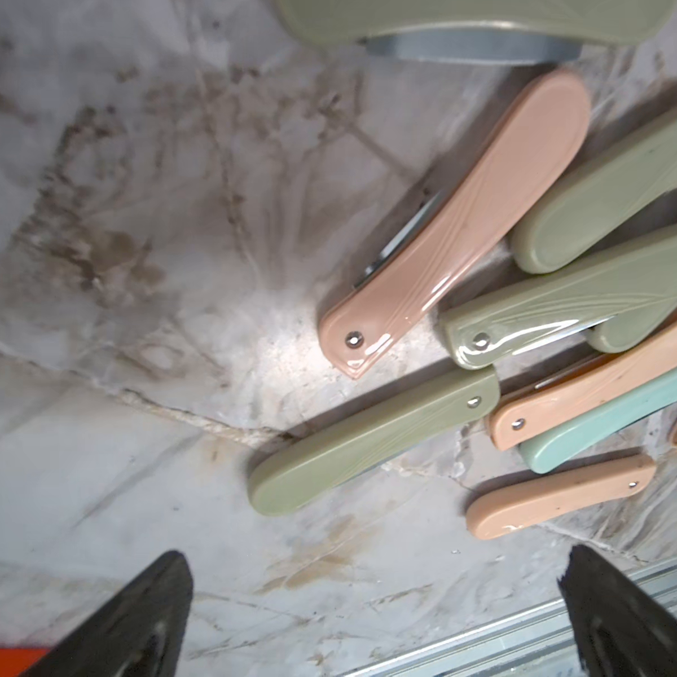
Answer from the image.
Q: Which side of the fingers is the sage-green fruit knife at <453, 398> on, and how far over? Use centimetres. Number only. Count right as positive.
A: 2.7
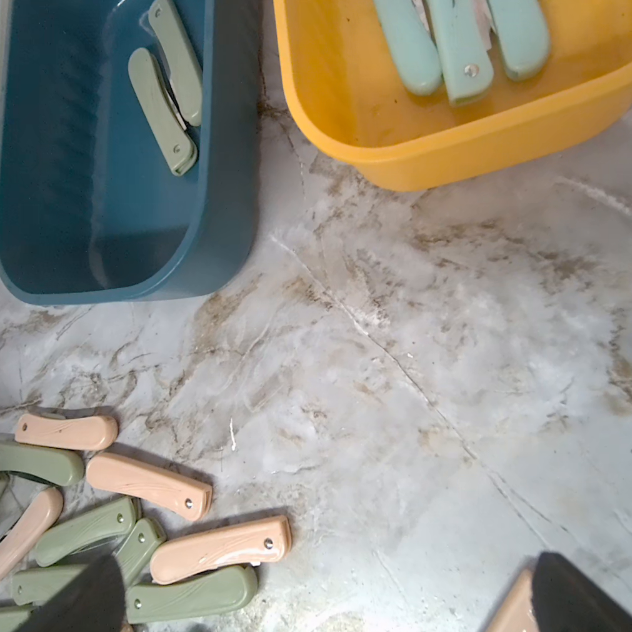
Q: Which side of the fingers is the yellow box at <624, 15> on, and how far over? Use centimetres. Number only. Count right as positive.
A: 13.4
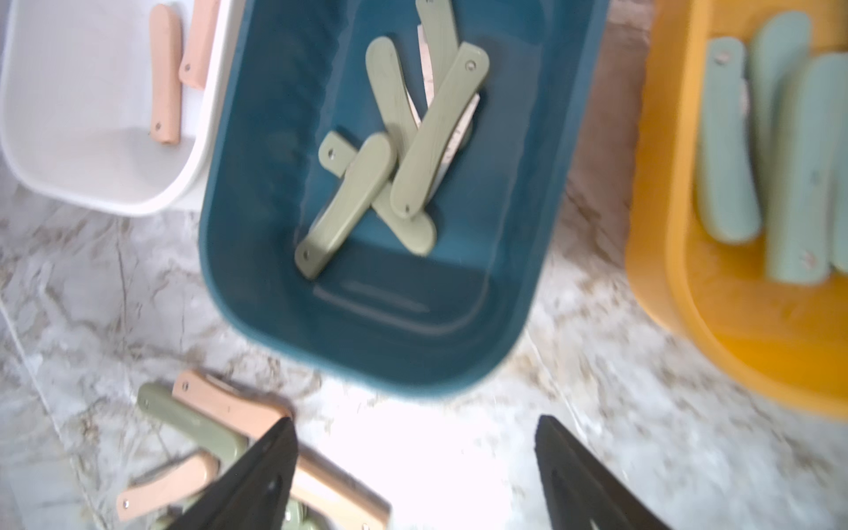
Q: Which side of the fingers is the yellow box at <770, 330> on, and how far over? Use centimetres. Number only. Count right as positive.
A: 17.8
